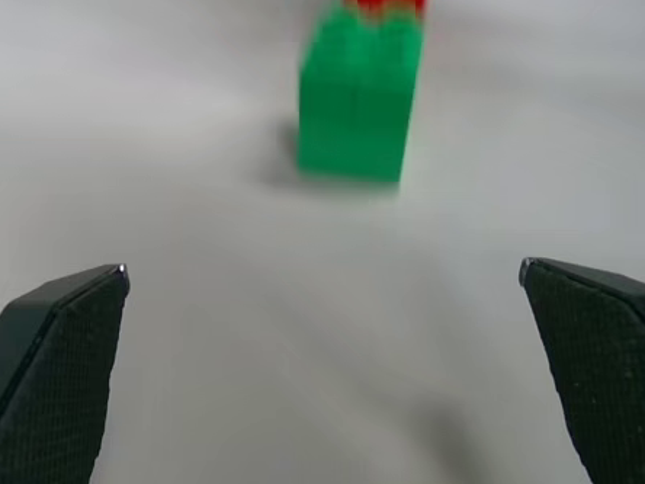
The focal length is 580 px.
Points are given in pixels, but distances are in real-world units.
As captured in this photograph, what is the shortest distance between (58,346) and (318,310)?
73mm

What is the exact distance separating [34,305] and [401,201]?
111 mm

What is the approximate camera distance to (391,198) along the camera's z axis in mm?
164

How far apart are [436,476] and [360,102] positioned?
97 mm

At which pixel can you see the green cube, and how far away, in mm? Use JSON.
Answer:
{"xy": [358, 93], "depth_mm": 157}

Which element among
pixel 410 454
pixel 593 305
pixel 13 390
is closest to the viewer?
pixel 13 390

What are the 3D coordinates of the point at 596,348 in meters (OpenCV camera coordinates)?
(0.038, 0.015, 0.083)

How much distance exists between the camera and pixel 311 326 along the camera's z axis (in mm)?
131

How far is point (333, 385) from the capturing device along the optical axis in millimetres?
121

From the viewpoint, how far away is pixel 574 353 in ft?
0.293

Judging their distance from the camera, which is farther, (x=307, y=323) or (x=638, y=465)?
(x=307, y=323)

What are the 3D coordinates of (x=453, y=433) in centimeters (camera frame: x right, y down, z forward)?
(2.6, 3.8, 11.4)

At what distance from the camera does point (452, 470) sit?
10.8 cm

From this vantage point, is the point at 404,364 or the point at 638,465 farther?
the point at 404,364

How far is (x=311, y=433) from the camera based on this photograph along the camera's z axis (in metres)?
0.113

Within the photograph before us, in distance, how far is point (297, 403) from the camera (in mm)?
117

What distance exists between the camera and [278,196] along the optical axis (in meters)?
0.164

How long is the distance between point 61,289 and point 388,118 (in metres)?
0.105
